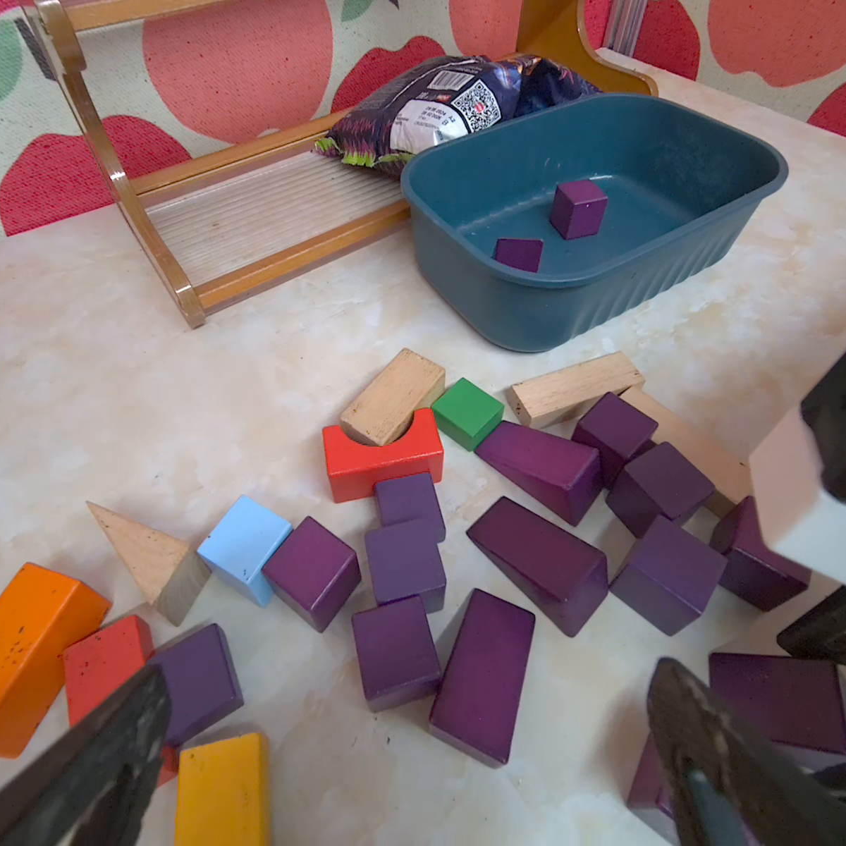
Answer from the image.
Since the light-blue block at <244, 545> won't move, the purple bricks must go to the left in the image to meet it.
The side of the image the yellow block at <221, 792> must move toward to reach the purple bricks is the right.
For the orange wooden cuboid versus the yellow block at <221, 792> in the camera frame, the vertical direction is up.
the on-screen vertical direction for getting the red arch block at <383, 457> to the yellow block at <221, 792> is down
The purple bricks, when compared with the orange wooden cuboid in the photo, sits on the right.
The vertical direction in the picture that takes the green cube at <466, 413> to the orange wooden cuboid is down.
